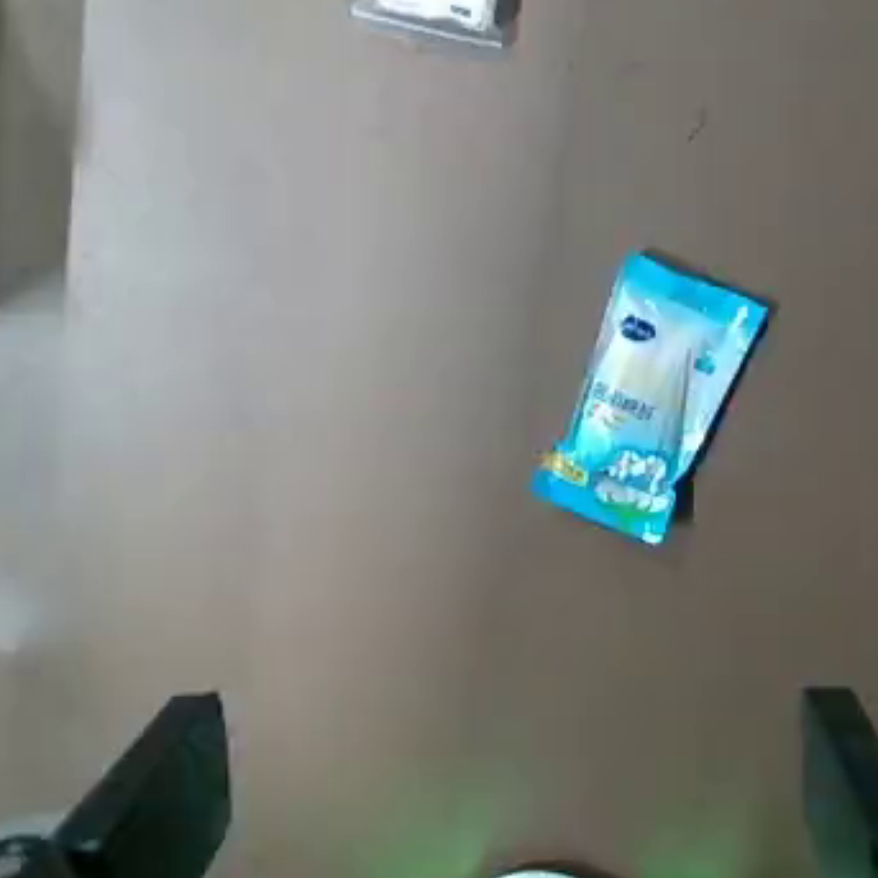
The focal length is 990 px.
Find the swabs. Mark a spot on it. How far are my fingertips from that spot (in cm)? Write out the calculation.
Where the fingertips would meet: at (522, 699), depth ≈ 15.6 cm
Swabs: at (654, 392), depth ≈ 63.6 cm
Ahead = object depth - fingertip depth = 63.6 - 15.6 = 48.0 cm
Right of the fingertips ≈ 5.8 cm
Down from the fingertips ≈ -2.9 cm
Straight-line distance = √(ahead² + right² + down²) = √(48.0² + 5.8² + (-2.9)²) = 48.4 cm
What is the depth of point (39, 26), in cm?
63.4
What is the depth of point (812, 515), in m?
0.66
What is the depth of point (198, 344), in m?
0.68
